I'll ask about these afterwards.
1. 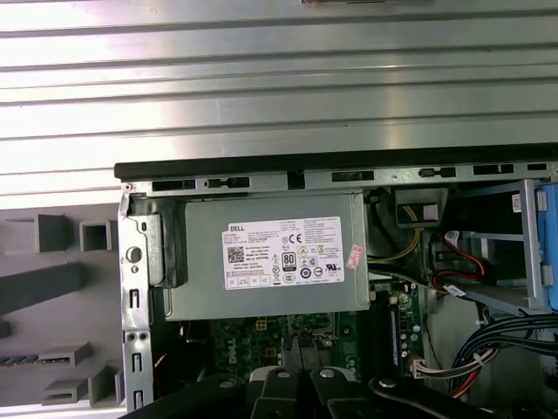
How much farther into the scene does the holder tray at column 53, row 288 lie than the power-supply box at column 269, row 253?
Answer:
Around 0.100m, I think.
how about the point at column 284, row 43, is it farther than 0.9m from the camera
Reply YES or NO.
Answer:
NO
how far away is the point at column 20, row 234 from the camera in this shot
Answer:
The camera is 0.369m from the point at column 20, row 234.
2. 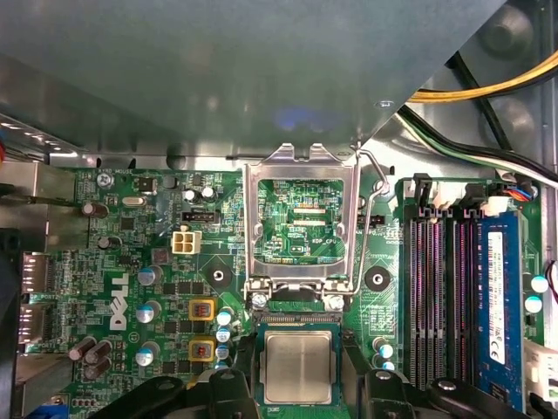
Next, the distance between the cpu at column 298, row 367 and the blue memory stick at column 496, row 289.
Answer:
Just about 0.090m.
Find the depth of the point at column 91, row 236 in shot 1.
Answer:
It's roughly 0.342m from the lens.
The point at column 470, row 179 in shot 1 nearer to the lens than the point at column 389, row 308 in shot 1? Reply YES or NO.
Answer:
YES
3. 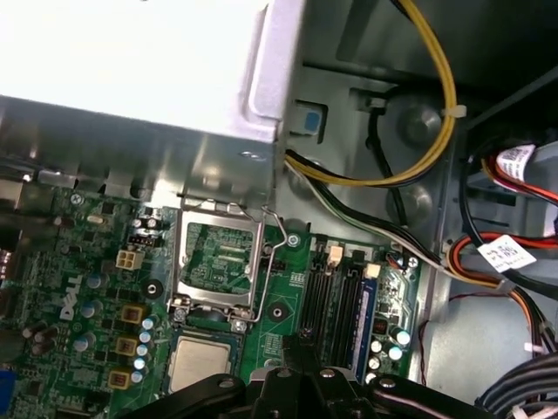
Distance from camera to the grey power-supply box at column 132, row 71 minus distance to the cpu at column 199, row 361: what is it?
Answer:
-0.126m, approximately.
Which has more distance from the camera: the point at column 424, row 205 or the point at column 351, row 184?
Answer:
That would be the point at column 424, row 205.
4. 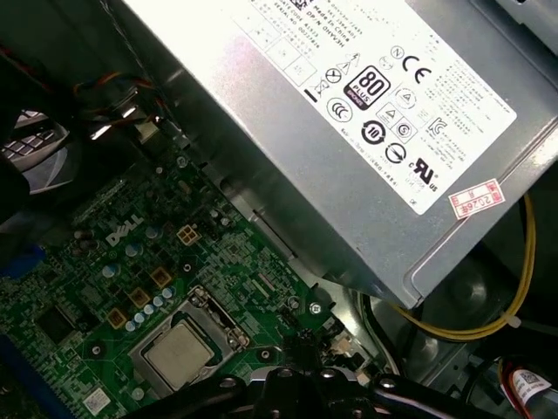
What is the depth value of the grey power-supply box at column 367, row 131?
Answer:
Around 0.095m.
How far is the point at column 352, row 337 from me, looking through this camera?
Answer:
0.225m from the camera.
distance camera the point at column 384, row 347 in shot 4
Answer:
Estimated at 0.224m.
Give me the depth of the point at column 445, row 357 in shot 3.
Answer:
Depth: 0.213m.
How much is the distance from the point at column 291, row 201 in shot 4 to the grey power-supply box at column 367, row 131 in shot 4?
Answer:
0.031m or so.
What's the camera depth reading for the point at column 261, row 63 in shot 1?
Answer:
Maybe 0.389m.
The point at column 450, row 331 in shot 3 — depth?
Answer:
0.215m from the camera.
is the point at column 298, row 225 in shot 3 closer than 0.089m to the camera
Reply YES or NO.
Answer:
NO
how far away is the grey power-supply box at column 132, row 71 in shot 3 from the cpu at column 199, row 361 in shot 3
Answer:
0.169m or so.
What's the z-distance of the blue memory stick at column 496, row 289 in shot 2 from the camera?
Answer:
0.143m from the camera.
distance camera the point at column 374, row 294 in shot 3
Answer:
0.180m or so.
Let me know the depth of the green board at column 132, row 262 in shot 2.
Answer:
It's roughly 0.162m from the lens.
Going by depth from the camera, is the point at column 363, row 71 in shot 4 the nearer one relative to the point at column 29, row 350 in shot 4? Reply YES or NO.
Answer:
YES
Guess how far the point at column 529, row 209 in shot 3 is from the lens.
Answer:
The camera is 0.216m from the point at column 529, row 209 in shot 3.
